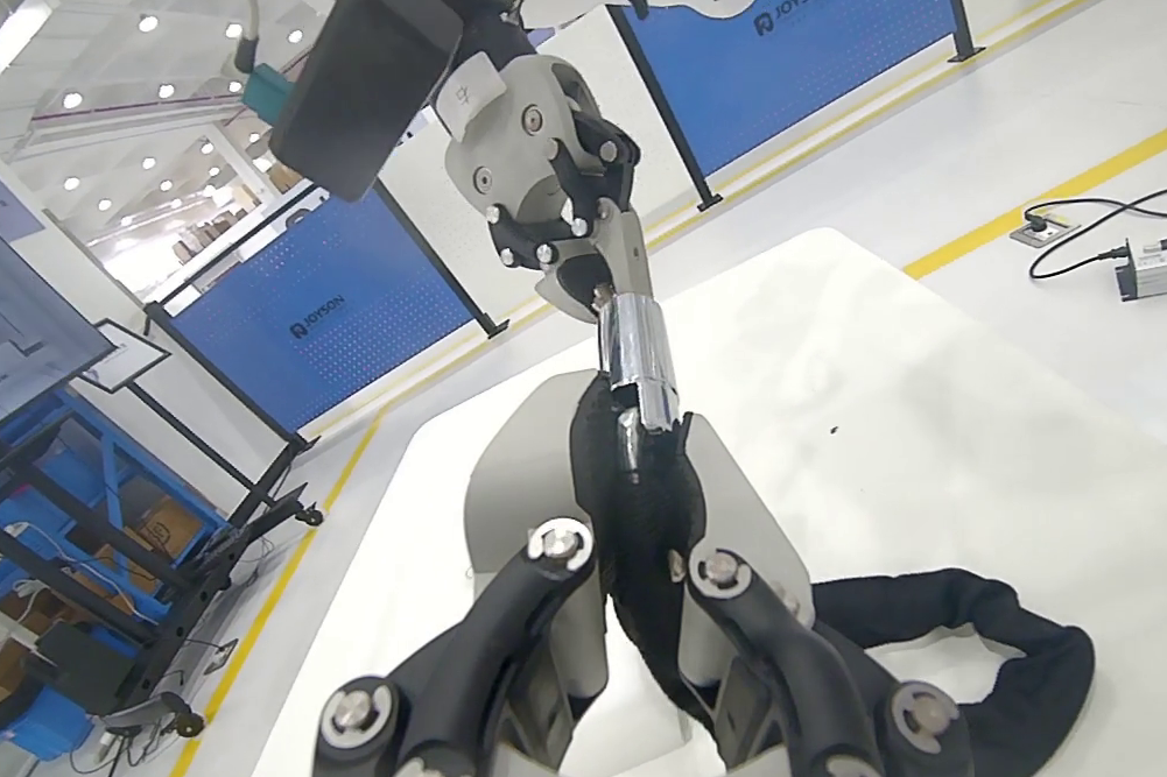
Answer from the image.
- Edge to edge, how wide is the shiny metal cylinder? Reply in plain English.
- The shiny metal cylinder measures 0.6 inches across.
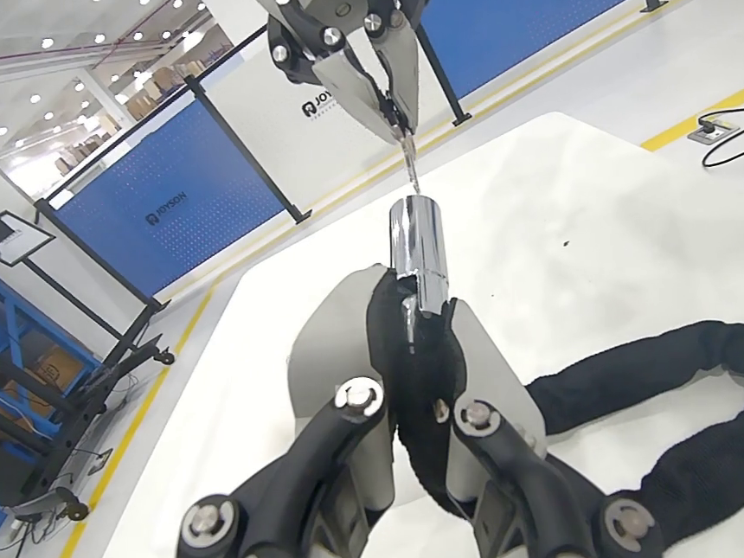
- Edge to edge, how wide is the silver cylinder? Reply in plain English.
- The silver cylinder measures 0.7 inches across.
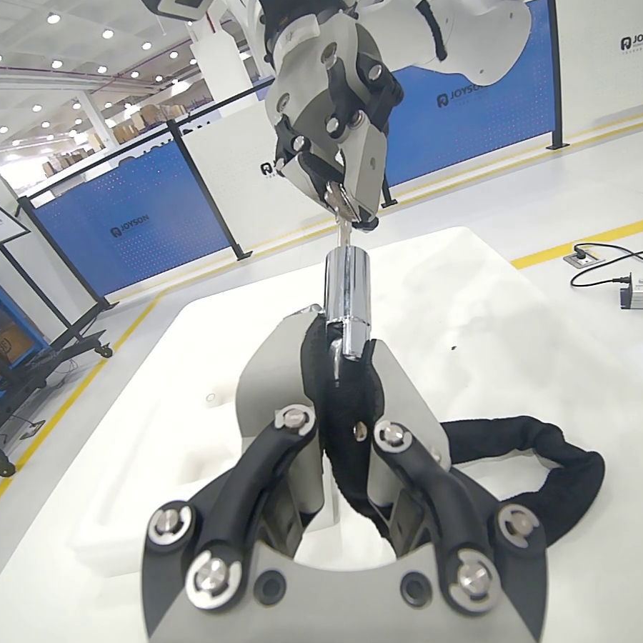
- Edge to edge, how wide is the chrome lock cylinder? Reply in plain English.
- The chrome lock cylinder measures 0.7 inches across.
